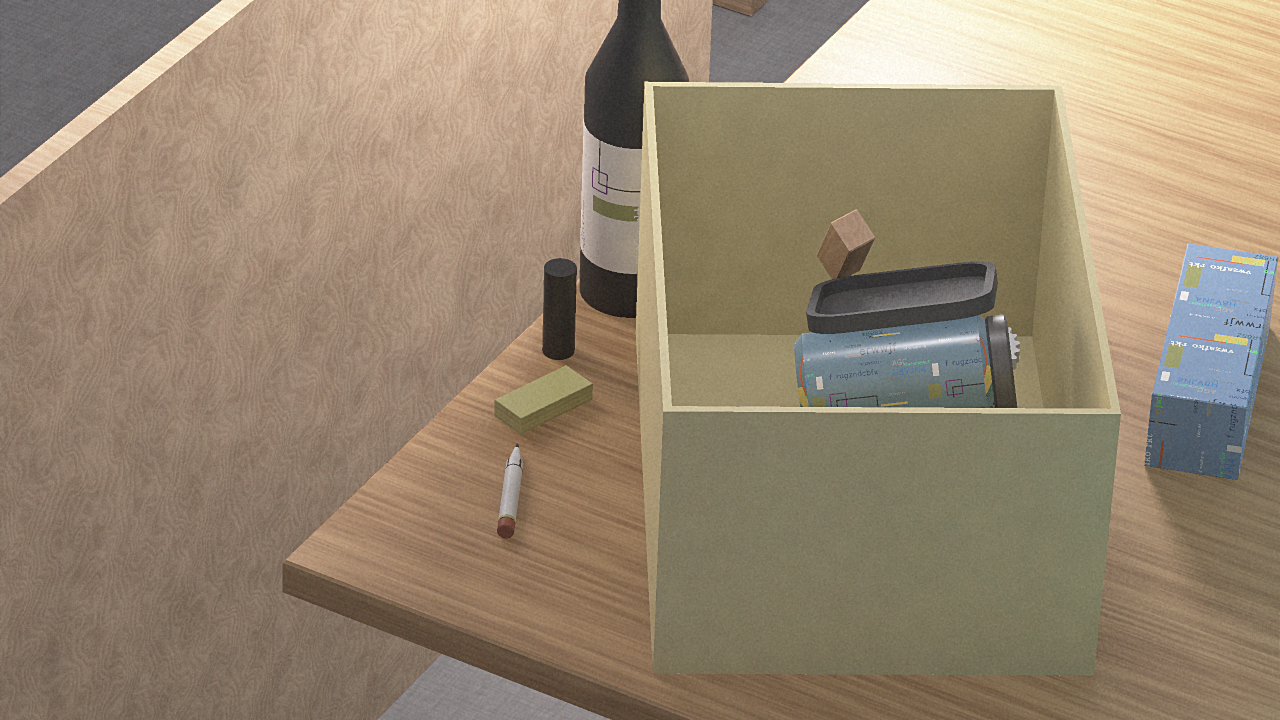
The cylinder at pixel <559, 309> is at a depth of 373 cm.
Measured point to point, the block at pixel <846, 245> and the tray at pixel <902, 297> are 5 cm apart.
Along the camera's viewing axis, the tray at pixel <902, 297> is 353 cm out.
